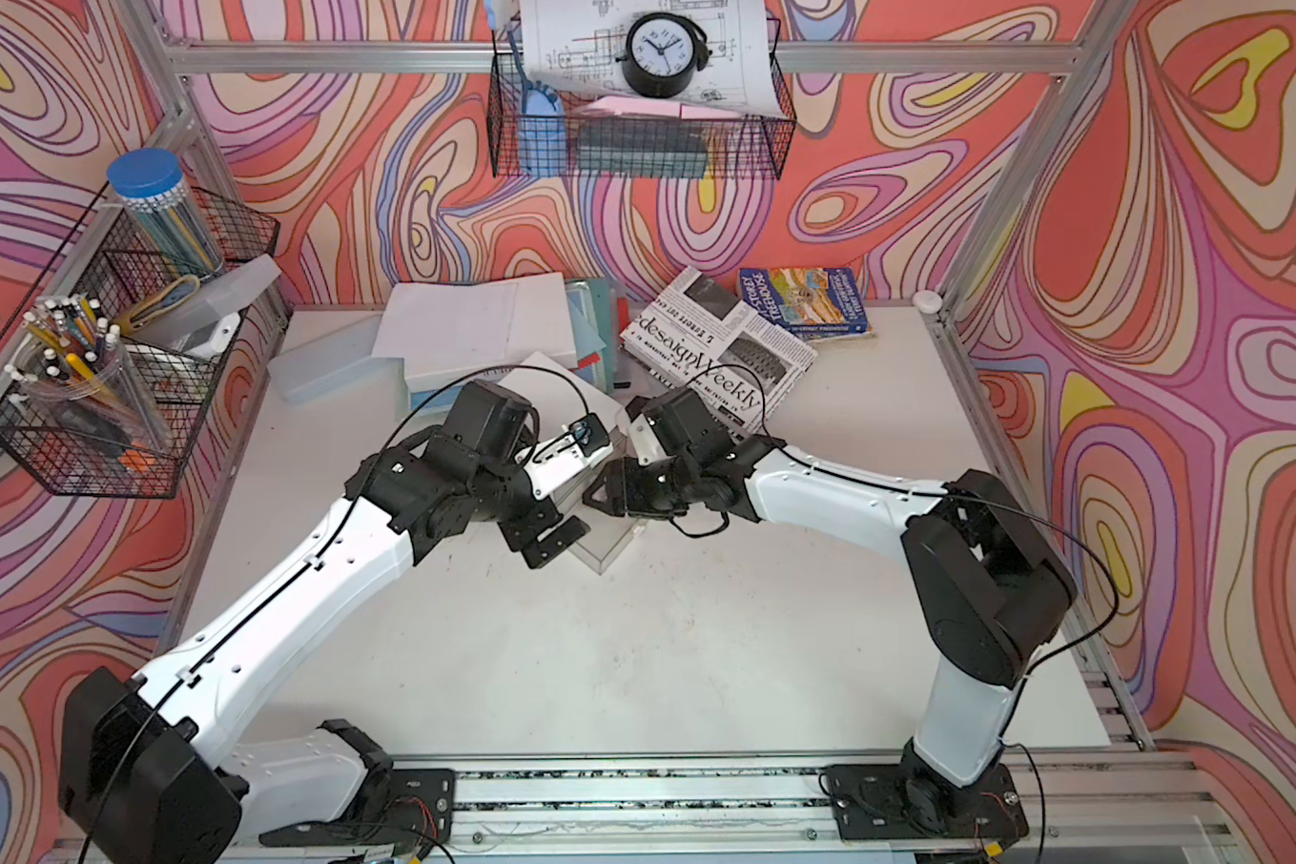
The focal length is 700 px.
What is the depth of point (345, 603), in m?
0.486
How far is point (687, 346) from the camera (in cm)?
107.1
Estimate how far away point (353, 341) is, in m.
1.162
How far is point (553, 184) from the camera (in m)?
1.093
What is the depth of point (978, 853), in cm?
72.3
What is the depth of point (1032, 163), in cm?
102.9
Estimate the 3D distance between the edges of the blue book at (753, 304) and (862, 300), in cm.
18.2
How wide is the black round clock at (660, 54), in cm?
9.0
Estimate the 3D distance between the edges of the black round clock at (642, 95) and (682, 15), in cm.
10.8
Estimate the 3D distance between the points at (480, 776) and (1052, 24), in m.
1.163
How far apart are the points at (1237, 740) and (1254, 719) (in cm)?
3.8
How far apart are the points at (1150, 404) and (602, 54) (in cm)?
77.0
